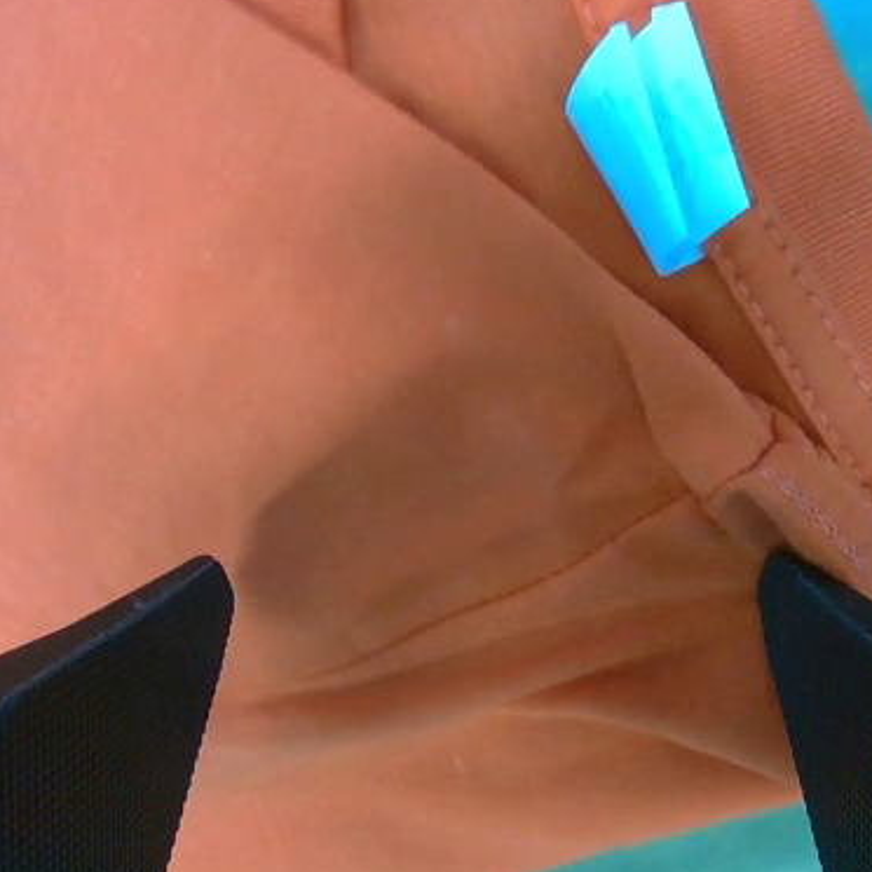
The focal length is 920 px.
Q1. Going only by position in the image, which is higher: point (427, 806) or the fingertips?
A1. The fingertips.

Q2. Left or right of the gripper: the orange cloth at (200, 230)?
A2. Left.

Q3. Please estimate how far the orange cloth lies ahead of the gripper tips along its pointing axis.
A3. 3.6 centimetres.

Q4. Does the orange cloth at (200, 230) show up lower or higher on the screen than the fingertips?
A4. Higher.

